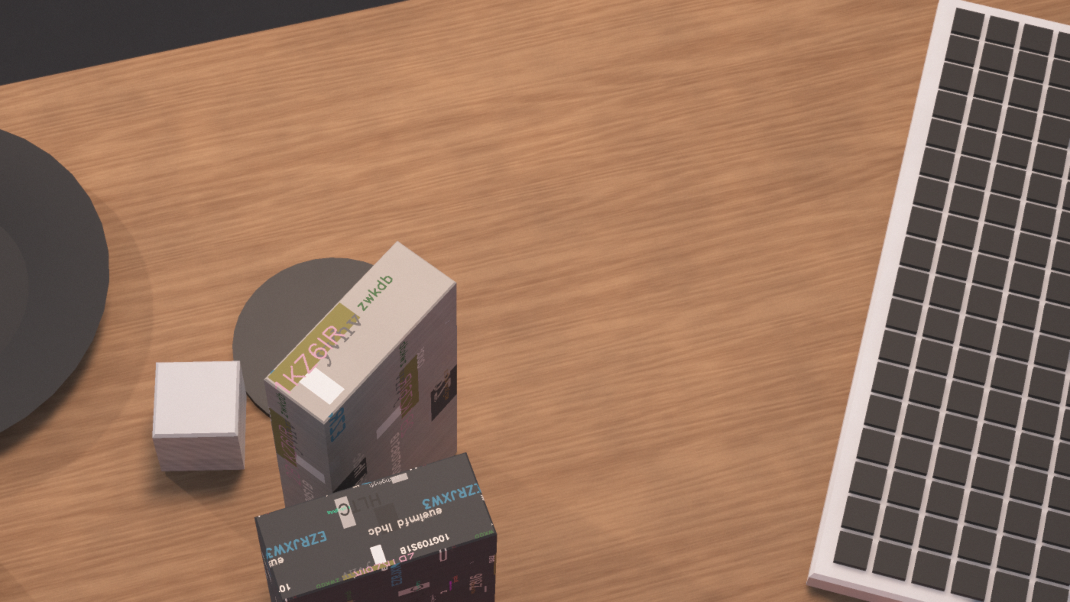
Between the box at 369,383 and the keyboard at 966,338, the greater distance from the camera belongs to the keyboard.
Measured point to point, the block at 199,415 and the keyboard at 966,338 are 38.3 cm apart.
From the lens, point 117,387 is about 111.7 cm away.
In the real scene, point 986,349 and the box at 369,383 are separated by 34.9 cm, point to point.
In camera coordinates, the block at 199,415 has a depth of 106.6 cm.
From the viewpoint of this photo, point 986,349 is 112.3 cm away.
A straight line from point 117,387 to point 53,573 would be 10.2 cm long.
